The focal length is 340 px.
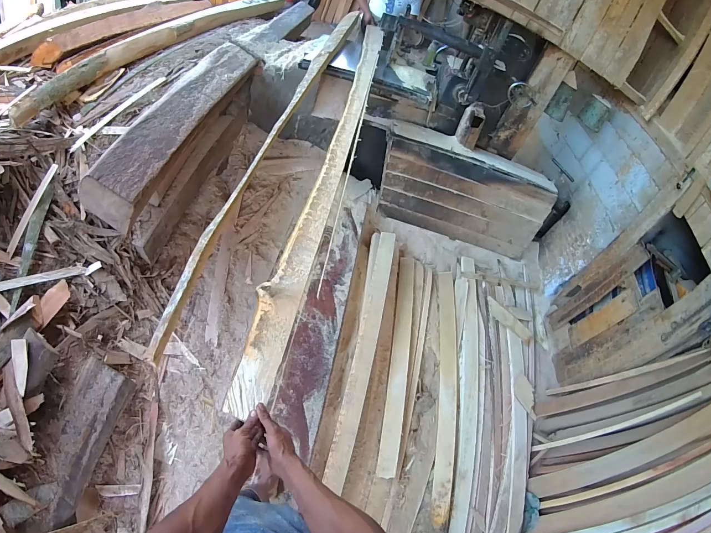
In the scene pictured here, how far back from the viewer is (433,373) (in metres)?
1.779

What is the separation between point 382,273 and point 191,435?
1.279 metres

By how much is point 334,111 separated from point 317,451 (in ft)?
6.450

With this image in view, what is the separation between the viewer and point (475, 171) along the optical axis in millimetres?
1899

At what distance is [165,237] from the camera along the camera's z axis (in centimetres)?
147.2

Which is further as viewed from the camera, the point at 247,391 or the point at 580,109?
the point at 580,109

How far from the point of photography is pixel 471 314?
1.982 metres

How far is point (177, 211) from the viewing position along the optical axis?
1545mm

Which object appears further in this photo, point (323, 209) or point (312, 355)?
point (312, 355)

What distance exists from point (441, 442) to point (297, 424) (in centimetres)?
73.9

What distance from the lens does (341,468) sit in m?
1.274

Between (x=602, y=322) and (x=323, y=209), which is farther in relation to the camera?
(x=602, y=322)

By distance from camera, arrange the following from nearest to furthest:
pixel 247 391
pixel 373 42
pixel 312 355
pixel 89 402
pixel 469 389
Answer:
pixel 247 391
pixel 89 402
pixel 312 355
pixel 469 389
pixel 373 42

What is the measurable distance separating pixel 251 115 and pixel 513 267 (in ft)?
6.996

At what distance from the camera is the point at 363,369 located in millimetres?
1561

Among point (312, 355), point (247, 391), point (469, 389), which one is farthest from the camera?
point (469, 389)

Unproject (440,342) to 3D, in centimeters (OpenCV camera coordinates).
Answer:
(49.2, 43.5, 188.5)

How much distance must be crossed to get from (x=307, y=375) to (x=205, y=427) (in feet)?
1.666

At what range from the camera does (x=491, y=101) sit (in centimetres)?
175.8

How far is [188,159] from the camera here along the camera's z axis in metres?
1.554

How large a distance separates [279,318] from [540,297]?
213.1 centimetres

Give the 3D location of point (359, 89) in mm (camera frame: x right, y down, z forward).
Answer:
(30, -825, 1427)

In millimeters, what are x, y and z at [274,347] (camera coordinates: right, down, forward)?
(-165, 166, 669)
